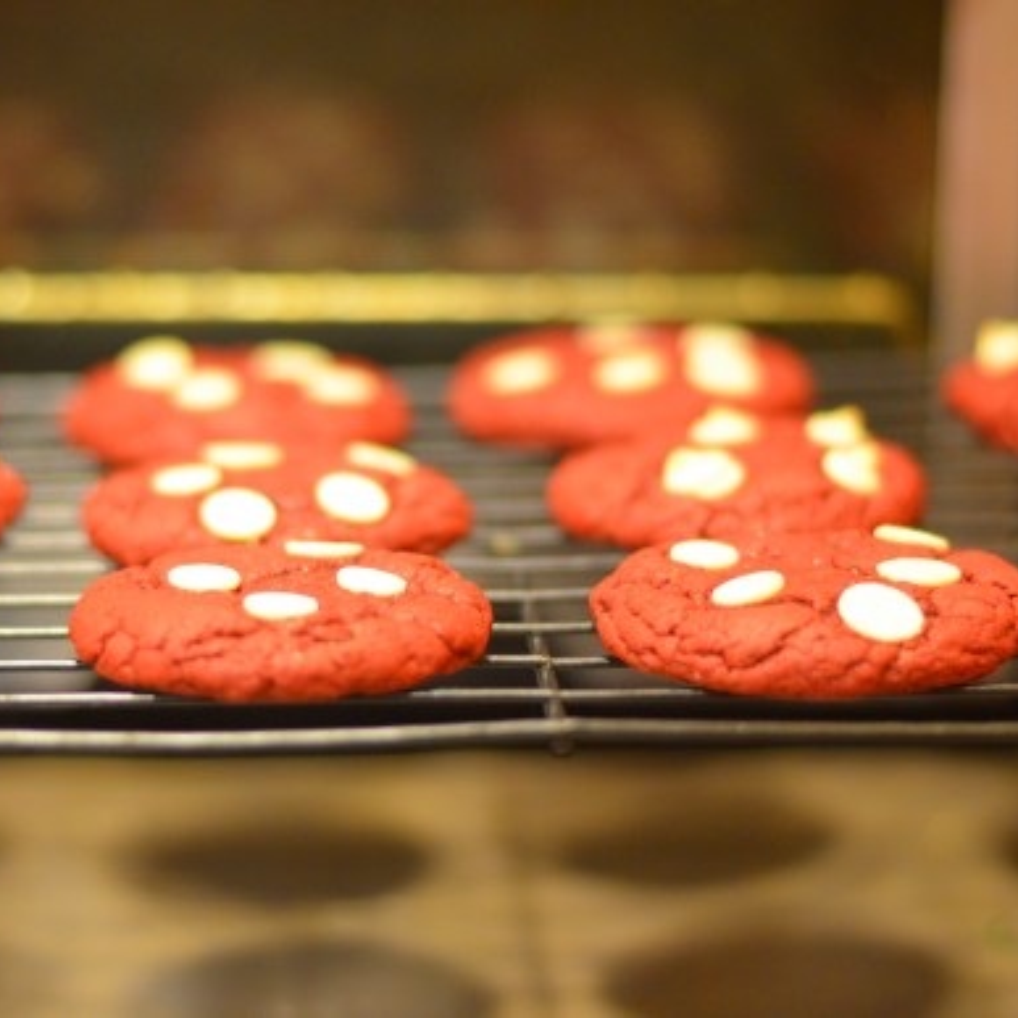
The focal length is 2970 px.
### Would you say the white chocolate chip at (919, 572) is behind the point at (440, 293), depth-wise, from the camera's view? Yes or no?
no

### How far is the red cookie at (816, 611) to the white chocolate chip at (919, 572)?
Somewhere around 2.8 centimetres.

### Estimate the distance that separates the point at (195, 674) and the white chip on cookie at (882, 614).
The distance is about 11.4 centimetres.

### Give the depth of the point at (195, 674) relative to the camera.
About 48.2 centimetres from the camera.

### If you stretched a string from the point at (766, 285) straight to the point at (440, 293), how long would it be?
Estimated: 8.2 centimetres.

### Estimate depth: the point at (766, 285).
It's about 75.0 centimetres away.

